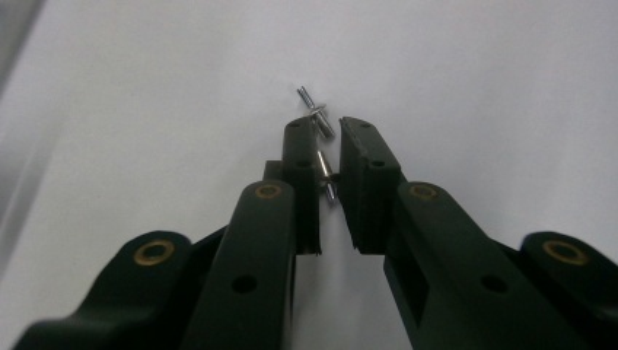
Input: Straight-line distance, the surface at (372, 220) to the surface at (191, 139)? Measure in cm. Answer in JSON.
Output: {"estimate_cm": 6.6}
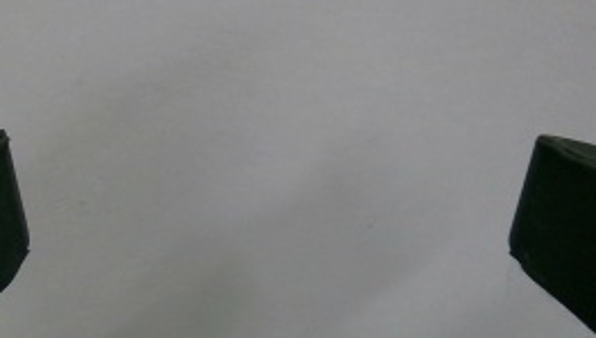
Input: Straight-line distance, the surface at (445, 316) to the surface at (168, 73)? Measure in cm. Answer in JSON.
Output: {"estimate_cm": 12.5}
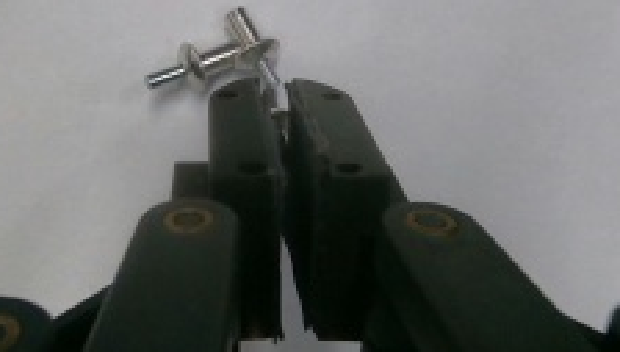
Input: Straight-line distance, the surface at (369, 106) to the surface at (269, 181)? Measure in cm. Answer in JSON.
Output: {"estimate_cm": 4.5}
